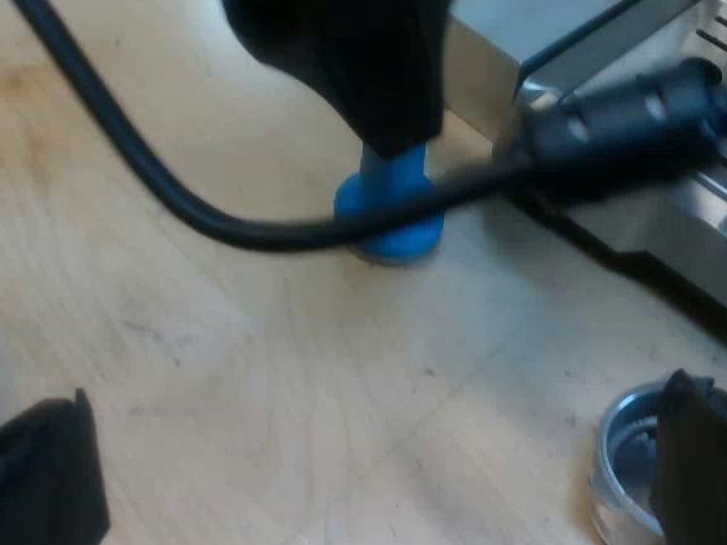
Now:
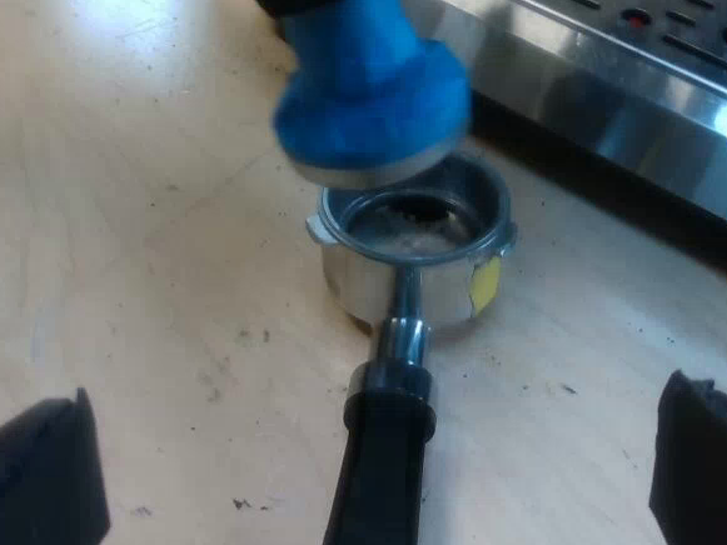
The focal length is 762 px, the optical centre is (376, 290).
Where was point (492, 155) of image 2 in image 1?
out of view
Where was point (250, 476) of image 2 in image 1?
out of view
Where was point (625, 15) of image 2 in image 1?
out of view
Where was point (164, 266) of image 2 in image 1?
[430, 465]
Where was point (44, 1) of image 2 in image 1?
[291, 144]
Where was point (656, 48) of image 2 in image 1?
out of view
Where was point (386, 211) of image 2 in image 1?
[644, 439]
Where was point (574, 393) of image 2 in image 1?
out of view
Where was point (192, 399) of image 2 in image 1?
out of view
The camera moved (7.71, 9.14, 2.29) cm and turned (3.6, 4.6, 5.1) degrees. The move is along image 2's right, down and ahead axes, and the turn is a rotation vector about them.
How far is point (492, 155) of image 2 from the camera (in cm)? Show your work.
Match in image 1: out of view, so can't triangulate
Depth by eye ≈ 30.8 cm
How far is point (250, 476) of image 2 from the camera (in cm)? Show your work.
Match in image 1: out of view, so can't triangulate
Depth by eye ≈ 21.6 cm
